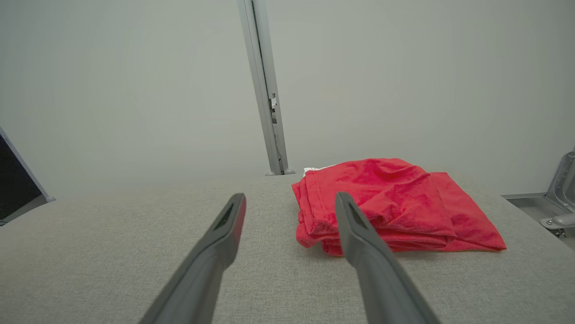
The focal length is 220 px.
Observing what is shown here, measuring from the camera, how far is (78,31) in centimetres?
65.1

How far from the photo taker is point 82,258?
323 millimetres

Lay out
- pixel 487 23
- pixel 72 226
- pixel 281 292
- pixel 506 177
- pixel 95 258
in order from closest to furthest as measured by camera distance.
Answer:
pixel 281 292
pixel 95 258
pixel 72 226
pixel 487 23
pixel 506 177

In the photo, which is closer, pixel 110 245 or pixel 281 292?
pixel 281 292

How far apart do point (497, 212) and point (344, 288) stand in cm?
26.2

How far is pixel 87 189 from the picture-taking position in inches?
35.34

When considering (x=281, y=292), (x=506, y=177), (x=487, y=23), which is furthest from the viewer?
(x=506, y=177)

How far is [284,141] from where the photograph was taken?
0.774m

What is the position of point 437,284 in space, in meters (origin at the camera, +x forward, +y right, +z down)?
(0.214, 0.148, 0.104)

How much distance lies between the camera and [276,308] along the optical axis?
0.227 metres

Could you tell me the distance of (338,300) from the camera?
0.721 ft

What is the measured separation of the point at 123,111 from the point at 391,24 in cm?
90.3

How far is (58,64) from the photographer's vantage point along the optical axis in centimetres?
68.7

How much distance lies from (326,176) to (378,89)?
50.5cm

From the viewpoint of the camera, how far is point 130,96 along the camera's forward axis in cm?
73.9

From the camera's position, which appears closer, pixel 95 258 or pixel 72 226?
pixel 95 258

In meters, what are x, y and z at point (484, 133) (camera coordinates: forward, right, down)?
(0.705, 0.646, -0.150)

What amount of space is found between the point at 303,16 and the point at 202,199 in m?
0.586

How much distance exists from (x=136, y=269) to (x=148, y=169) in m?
0.663

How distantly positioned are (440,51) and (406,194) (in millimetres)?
603

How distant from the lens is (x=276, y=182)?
0.477 metres

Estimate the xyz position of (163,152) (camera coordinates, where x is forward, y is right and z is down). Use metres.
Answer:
(0.814, -0.458, -0.100)

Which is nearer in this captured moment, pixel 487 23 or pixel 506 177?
pixel 487 23
